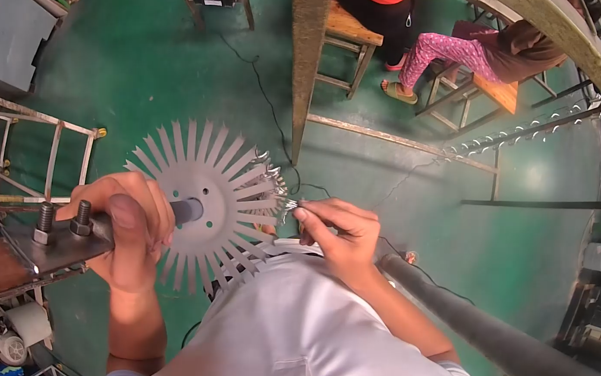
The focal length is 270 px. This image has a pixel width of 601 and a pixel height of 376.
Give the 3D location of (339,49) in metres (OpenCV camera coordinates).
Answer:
(0.258, -0.863, 1.502)

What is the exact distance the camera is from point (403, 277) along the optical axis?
113.8cm

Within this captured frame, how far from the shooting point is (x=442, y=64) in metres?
1.541

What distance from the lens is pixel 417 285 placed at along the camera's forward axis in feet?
3.309

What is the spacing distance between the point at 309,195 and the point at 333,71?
0.756 m

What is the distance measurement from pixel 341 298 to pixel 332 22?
1030mm

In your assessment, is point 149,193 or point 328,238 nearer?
point 149,193

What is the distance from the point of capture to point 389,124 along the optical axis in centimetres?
164.3

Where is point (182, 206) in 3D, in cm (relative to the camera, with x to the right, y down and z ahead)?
(-14.1, 2.4, 29.6)

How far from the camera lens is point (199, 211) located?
29.7cm

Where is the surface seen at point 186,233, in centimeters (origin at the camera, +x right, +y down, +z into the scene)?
(-13.5, 5.6, 29.5)

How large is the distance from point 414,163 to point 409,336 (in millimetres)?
1449

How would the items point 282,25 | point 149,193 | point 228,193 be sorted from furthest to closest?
point 282,25 → point 228,193 → point 149,193

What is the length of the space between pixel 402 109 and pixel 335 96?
0.465 meters

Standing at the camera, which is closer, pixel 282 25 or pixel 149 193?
pixel 149 193

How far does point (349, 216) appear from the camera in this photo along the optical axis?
1.015 feet

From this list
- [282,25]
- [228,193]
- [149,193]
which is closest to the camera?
[149,193]

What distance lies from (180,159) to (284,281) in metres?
0.208

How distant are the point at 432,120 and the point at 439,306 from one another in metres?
1.173

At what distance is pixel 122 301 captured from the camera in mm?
191

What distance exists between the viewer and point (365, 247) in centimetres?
31.2

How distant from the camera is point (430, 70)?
5.257 feet
